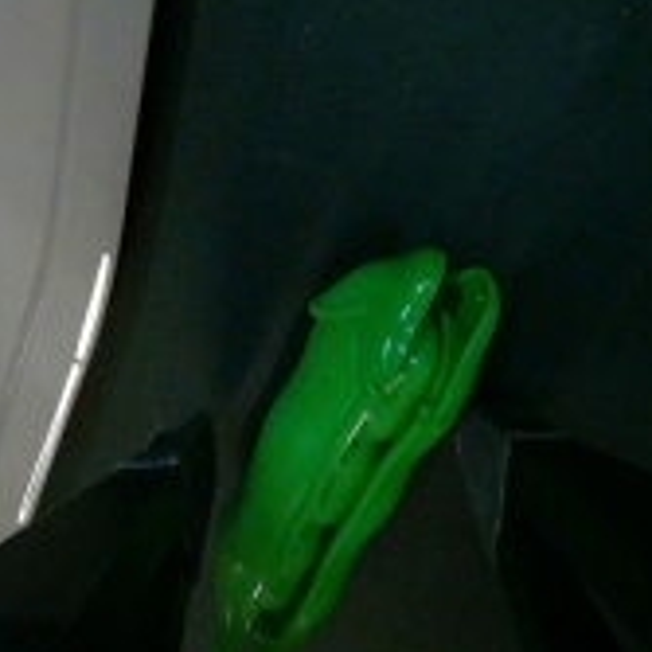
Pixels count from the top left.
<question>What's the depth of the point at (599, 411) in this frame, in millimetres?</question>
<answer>Maybe 149 mm.</answer>
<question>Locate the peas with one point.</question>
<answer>(349, 450)</answer>
